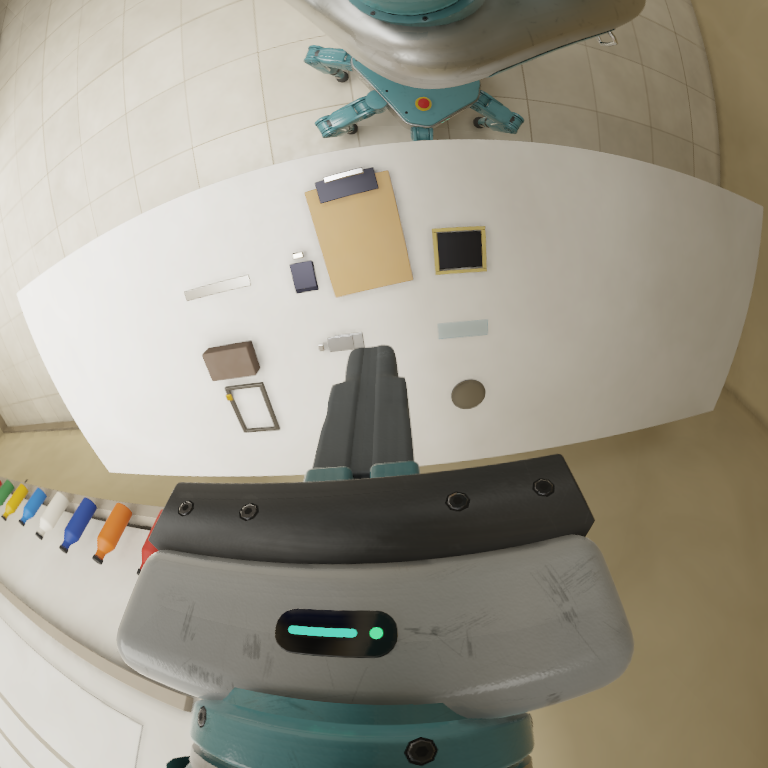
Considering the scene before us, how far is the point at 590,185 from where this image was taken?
40.7cm

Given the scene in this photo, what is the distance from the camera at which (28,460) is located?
134.2 centimetres

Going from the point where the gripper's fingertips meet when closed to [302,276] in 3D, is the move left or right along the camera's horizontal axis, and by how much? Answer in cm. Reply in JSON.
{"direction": "left", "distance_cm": 12.8}

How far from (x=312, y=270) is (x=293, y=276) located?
0.110 feet

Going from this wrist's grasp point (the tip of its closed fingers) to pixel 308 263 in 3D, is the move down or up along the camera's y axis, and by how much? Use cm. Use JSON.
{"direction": "up", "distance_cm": 18.6}

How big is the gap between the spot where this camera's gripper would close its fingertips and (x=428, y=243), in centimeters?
39.7

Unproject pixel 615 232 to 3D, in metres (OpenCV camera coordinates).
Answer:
(0.418, -0.274, 0.446)

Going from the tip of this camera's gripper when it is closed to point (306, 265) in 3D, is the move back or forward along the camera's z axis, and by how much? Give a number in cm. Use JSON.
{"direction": "forward", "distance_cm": 33.7}

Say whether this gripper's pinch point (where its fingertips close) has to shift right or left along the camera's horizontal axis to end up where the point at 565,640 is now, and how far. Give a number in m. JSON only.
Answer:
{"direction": "right", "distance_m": 0.030}

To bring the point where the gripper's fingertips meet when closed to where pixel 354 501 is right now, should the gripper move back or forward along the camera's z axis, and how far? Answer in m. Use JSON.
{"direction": "back", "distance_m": 0.091}

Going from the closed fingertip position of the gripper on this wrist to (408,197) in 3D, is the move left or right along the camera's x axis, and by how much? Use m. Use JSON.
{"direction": "right", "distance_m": 0.041}

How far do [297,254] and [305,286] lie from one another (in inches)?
2.22

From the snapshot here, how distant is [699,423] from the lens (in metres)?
1.00

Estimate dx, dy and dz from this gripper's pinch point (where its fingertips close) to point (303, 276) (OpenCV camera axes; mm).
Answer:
(-126, -168, 347)

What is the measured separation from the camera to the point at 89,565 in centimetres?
66.5

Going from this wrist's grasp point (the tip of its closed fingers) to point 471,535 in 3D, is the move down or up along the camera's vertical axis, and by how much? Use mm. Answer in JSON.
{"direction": "down", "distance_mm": 32}

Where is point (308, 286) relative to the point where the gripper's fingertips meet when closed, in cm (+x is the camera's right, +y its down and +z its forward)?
(-11.9, -15.3, 35.6)

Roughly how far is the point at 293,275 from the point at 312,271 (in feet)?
0.11

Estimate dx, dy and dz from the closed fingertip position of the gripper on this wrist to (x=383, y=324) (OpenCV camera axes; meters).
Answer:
(0.003, -0.096, 0.401)

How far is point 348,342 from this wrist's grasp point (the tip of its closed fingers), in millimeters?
421
